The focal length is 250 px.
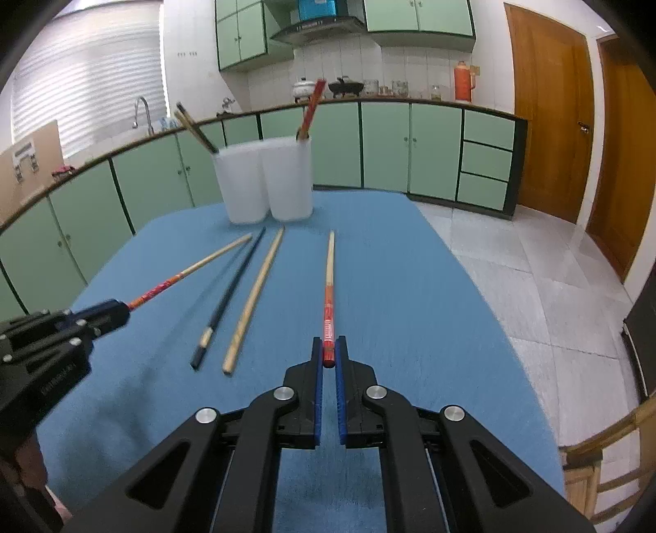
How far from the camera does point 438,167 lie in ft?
4.973

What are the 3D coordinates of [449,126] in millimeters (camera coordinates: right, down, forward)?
(805, -1012, 1301)

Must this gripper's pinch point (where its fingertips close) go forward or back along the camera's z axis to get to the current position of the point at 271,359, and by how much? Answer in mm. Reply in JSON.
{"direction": "forward", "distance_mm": 51}

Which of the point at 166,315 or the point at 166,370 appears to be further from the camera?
the point at 166,315

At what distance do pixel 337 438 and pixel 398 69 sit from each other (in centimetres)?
246.0

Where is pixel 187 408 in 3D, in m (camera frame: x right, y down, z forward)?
(-0.102, 0.094, 0.144)

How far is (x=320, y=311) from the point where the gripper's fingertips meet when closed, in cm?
9.0

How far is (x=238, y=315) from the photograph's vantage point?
22.1 cm

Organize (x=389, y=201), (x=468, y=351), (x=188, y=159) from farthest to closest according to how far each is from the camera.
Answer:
(x=188, y=159)
(x=389, y=201)
(x=468, y=351)

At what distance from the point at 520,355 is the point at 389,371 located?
83.0cm

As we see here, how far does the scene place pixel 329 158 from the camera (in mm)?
1853

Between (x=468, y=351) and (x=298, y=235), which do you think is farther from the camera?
(x=298, y=235)

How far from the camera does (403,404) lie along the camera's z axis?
66 mm

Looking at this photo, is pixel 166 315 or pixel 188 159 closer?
pixel 166 315

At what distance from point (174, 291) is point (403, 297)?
0.252 metres

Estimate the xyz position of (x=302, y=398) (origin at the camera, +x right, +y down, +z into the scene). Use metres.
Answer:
(-0.008, 0.038, 0.074)

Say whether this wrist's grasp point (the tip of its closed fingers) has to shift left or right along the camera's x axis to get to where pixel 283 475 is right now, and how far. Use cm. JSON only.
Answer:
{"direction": "left", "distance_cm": 2.7}

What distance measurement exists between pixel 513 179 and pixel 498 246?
0.577 meters

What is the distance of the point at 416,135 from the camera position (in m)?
1.449

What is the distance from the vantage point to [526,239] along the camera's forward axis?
49.93 inches

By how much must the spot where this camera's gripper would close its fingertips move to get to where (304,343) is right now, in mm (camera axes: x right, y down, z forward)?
(-20, 14, 63)

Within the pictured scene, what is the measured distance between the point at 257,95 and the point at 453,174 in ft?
7.424

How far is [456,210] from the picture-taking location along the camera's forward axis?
1611 millimetres

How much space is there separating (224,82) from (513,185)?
2.793 meters

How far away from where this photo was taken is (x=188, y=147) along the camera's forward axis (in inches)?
52.58

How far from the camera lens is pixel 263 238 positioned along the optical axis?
0.336 metres

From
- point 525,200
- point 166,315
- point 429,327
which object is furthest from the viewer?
point 525,200
